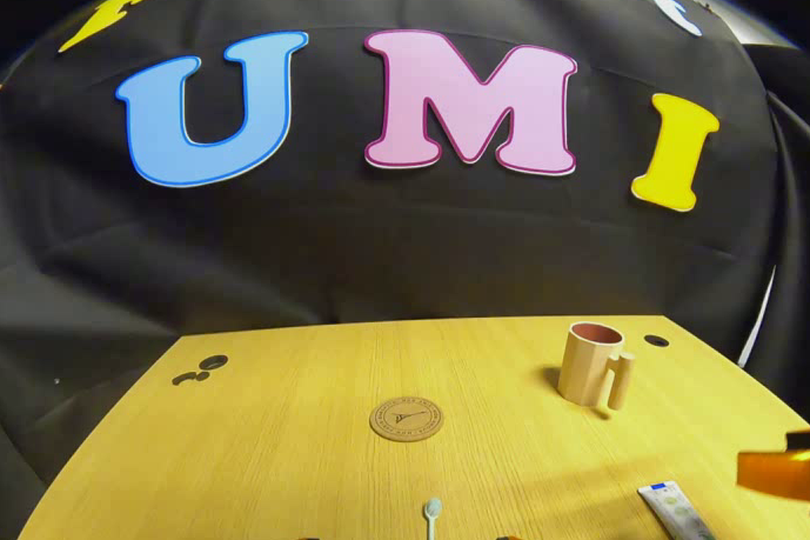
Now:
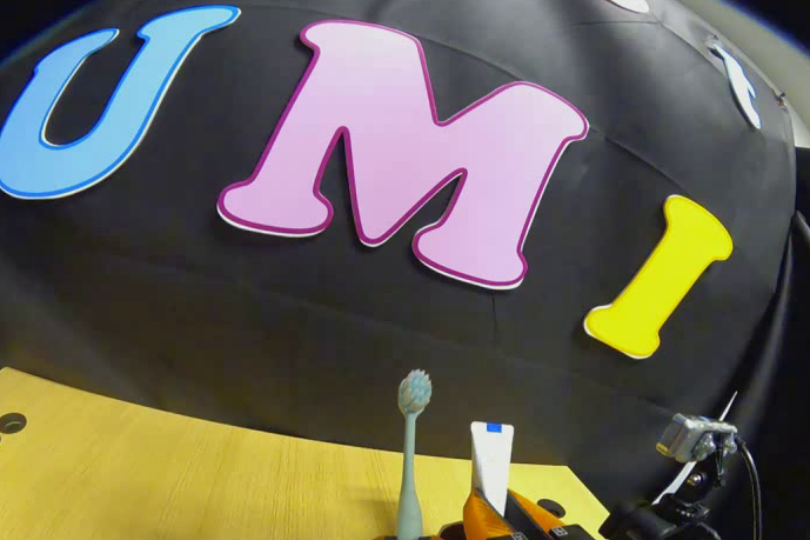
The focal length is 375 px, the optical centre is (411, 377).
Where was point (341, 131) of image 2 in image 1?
[426, 100]
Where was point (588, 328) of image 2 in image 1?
[636, 193]
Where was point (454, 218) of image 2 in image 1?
[516, 136]
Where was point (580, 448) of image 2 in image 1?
[670, 296]
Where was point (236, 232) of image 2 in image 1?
[383, 171]
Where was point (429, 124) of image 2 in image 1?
[477, 85]
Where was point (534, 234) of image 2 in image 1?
[572, 137]
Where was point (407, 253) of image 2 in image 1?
[495, 163]
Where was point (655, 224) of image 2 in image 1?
[652, 115]
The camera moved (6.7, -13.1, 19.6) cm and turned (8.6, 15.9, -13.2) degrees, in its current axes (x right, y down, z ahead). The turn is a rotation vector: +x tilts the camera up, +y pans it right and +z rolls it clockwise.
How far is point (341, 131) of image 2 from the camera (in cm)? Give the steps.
Match in image 1: (426, 100)
Lens distortion: too large to triangulate
Estimated depth ≈ 30.0 cm
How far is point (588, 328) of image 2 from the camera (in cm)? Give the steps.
Match in image 1: (636, 193)
Lens distortion: too large to triangulate
Estimated depth ≈ 50.6 cm
